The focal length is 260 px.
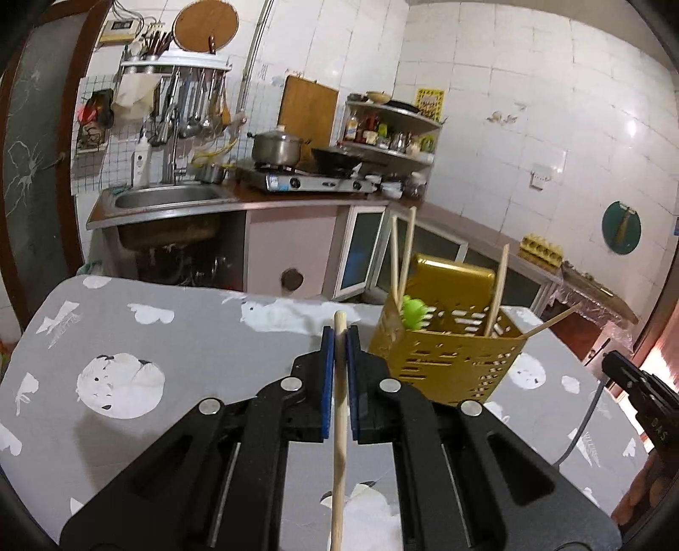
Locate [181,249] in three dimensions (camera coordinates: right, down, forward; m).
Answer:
(-0.722, -0.096, 1.043)

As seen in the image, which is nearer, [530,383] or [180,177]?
[530,383]

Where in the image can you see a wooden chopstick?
(339, 424)

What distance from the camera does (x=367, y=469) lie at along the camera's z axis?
19.6 cm

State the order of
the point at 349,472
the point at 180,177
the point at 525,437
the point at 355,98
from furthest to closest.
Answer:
the point at 355,98 → the point at 180,177 → the point at 525,437 → the point at 349,472

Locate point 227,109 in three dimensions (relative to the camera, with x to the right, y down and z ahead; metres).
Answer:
(-0.588, -0.846, 1.100)

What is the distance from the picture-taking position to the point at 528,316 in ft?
1.74

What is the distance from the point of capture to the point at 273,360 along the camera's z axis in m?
0.30

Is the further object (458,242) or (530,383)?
(458,242)

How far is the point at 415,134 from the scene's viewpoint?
5.928 ft

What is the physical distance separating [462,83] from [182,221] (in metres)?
2.08

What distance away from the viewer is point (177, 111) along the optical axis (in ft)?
2.82

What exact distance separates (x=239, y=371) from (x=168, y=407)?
9.7cm

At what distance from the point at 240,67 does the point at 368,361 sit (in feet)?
5.23

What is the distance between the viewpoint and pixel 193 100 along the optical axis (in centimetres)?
95.3

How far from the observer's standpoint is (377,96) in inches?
59.85

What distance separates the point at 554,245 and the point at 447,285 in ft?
5.52

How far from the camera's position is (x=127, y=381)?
19.9cm
